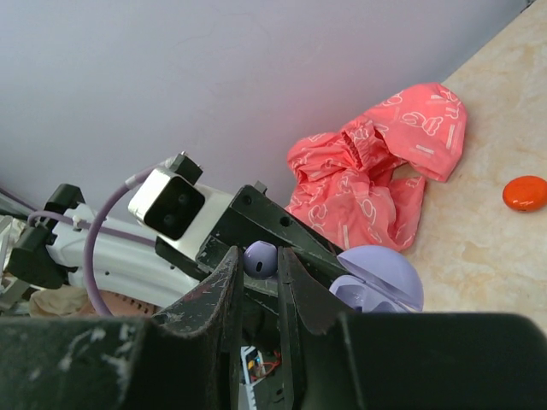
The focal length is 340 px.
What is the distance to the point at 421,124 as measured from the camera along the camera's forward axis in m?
0.550

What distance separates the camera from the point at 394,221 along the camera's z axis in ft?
1.586

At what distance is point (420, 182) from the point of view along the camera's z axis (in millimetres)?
526

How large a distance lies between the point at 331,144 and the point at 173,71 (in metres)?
0.313

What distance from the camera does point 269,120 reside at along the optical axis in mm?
680

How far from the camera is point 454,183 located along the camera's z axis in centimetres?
50.8

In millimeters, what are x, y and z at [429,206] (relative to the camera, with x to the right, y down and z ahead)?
(241, -2, 514)

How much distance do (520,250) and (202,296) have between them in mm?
438

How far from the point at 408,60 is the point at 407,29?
5.9 cm

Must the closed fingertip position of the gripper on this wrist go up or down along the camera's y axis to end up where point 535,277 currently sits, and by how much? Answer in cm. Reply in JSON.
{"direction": "down", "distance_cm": 5.7}

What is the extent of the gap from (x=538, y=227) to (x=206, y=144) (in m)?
0.555

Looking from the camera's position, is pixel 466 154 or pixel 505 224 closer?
pixel 505 224

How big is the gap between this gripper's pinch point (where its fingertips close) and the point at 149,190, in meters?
0.118

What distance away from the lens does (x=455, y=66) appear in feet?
2.316

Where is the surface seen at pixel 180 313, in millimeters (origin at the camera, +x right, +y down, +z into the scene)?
(-21, 24, 76)

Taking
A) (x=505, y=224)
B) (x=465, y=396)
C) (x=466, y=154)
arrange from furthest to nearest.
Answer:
(x=466, y=154), (x=505, y=224), (x=465, y=396)

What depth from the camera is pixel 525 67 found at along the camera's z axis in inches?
21.43

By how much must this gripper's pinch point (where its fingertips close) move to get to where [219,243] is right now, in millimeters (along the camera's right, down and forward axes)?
(-33, 4, 80)

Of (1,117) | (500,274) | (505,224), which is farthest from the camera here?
(1,117)

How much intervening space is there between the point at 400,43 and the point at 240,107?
0.341m

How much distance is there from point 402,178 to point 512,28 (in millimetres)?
361

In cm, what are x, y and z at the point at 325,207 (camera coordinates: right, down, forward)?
(8.3, -0.1, 54.0)

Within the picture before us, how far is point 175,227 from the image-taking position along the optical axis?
244 millimetres

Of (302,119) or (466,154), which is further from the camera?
(302,119)

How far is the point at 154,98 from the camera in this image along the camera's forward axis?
611mm

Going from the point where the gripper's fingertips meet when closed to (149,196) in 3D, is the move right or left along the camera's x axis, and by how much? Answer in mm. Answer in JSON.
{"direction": "left", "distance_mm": 81}

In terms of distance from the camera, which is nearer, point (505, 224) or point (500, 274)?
point (500, 274)
